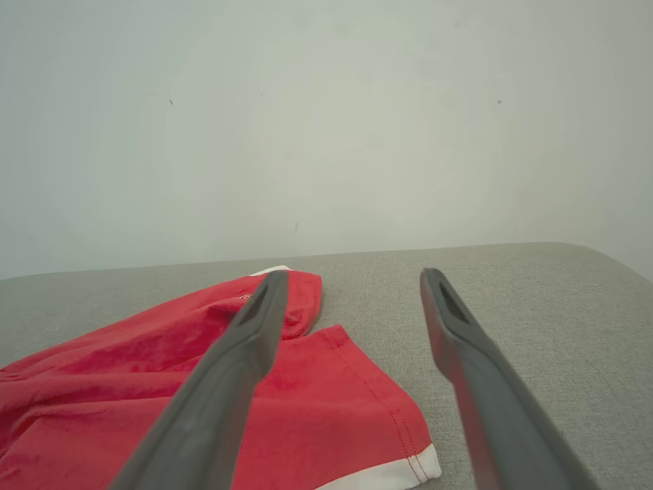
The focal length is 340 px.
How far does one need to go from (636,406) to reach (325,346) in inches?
9.45

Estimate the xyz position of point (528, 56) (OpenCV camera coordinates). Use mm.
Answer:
(336, -315, 535)

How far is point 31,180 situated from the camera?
737 millimetres

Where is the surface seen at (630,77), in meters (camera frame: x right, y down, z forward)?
(0.512, -0.287, 0.513)

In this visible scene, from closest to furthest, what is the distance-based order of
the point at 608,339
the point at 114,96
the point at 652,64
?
the point at 608,339, the point at 652,64, the point at 114,96

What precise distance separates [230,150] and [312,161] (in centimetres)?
15.3

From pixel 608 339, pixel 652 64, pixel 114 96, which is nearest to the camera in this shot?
pixel 608 339

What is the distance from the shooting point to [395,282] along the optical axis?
39.9 cm

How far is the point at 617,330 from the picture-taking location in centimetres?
27.3

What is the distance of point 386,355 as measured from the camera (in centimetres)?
28.4

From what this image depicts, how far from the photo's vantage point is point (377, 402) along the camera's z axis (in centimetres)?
21.6

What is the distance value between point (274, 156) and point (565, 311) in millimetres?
535

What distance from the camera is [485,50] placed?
1.786ft

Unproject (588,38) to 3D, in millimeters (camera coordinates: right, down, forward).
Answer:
(428, -341, 511)

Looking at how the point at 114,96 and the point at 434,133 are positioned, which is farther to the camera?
the point at 114,96

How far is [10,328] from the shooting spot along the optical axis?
1.374 feet

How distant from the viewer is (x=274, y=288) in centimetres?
10.2

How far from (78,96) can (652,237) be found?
1.129 metres

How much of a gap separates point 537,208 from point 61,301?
0.782 meters

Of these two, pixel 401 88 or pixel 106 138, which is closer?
pixel 401 88

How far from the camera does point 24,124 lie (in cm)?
70.1

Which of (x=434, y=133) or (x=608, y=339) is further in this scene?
(x=434, y=133)

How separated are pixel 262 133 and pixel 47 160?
44.2 cm
